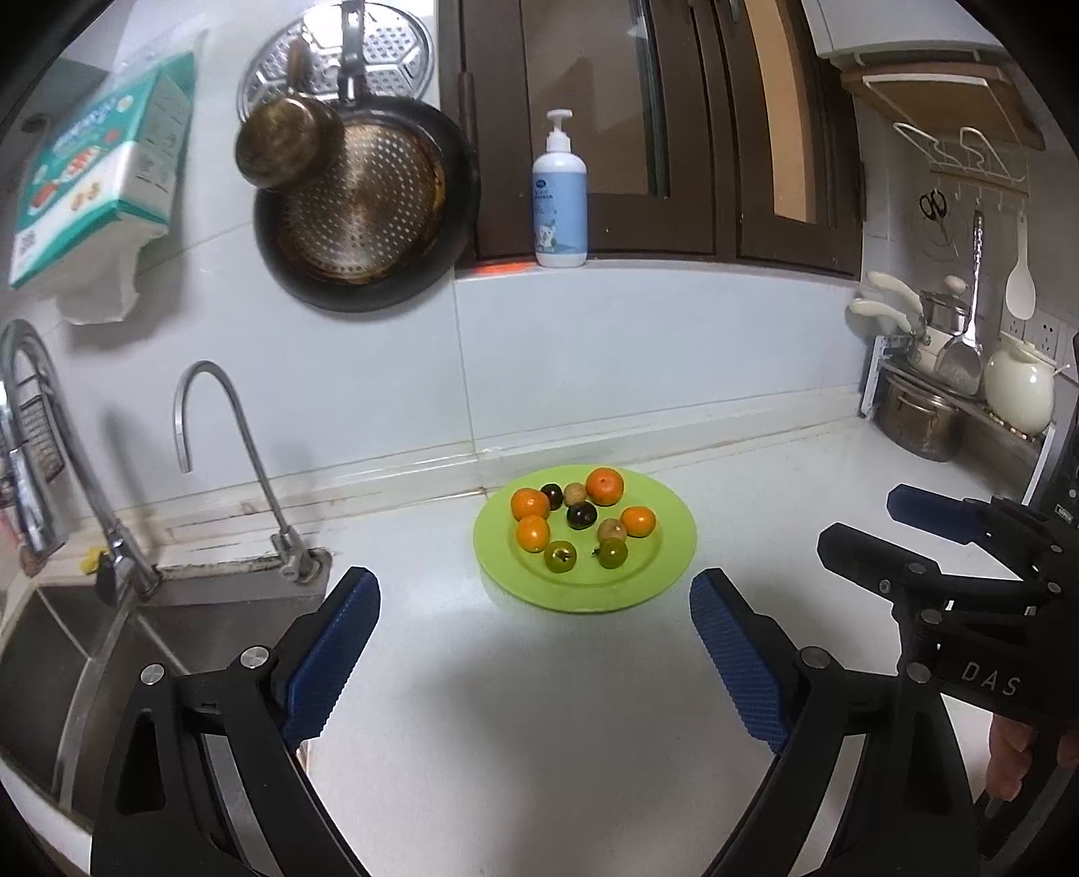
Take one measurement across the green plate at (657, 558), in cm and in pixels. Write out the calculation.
Real span ~ 21.4 cm
Edge pixels: (473, 539), (696, 539)
Span in pixels = 696 - 473 = 223 px
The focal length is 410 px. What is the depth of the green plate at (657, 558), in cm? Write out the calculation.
Distance from the camera = focal length * real span / span in pixels = 410 * 21.4 / 223 = 39.3 cm
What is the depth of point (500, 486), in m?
0.501
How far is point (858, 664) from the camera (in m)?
0.231
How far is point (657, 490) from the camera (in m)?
0.443
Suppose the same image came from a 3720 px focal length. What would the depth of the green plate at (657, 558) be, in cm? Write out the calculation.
Distance from the camera = focal length * real span / span in pixels = 3720 * 21.4 / 223 = 357.0 cm
